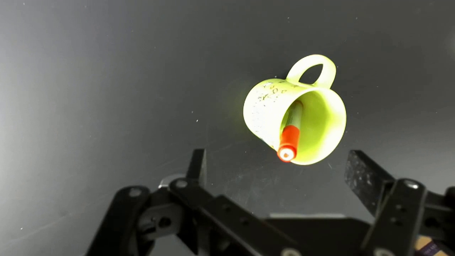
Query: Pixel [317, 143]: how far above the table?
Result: Its height is 8.4 cm.
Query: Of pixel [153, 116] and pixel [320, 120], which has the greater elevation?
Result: Pixel [320, 120] is higher.
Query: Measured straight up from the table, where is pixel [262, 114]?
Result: Its height is 5.7 cm.
